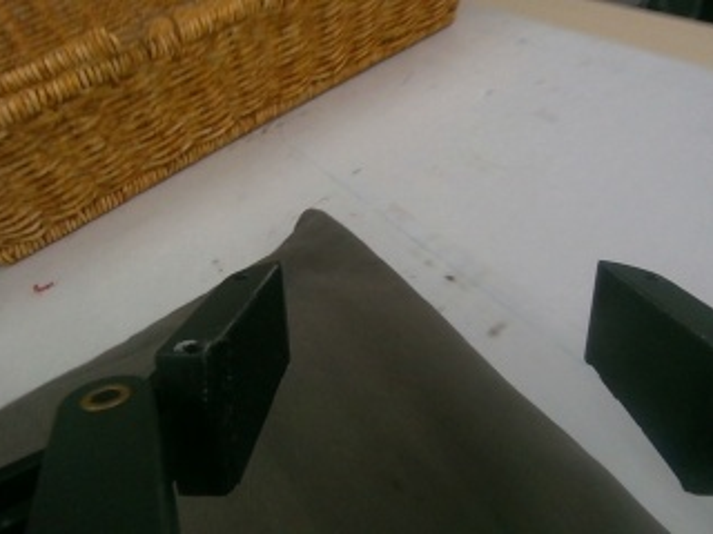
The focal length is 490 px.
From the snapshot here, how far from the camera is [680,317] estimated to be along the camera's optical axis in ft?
0.24

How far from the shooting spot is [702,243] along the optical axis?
185mm

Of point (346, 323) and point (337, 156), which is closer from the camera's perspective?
point (346, 323)

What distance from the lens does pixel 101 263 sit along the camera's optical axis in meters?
0.26

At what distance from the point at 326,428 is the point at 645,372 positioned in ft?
0.37

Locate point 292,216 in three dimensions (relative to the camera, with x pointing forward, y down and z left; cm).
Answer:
(25.2, -2.6, 3.2)

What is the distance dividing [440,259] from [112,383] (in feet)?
0.52

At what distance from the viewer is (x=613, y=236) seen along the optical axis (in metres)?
0.20

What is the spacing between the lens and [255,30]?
0.27 m

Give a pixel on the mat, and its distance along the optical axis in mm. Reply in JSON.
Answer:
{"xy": [379, 377], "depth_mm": 177}

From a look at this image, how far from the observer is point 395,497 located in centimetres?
14.7

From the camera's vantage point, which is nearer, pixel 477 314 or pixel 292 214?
pixel 477 314

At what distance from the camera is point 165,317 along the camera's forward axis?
0.736ft

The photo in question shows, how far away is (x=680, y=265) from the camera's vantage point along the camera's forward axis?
7.10 inches

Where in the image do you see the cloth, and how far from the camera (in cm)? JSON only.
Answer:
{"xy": [391, 423], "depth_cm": 16.3}

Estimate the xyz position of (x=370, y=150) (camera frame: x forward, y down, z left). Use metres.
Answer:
(0.277, -0.067, -0.009)

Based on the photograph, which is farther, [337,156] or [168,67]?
[337,156]

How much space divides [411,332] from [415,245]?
4.8 centimetres

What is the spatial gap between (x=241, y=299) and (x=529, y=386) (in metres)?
0.12
